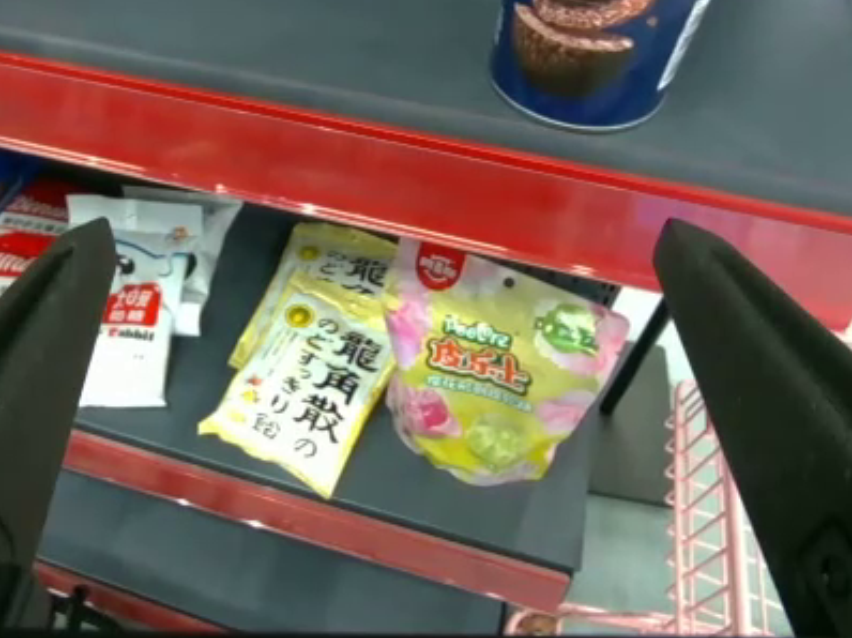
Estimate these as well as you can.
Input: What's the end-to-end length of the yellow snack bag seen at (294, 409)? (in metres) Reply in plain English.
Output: Maybe 0.184 meters.
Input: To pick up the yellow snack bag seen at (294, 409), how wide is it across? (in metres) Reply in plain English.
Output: Around 0.125 meters, I'd say.
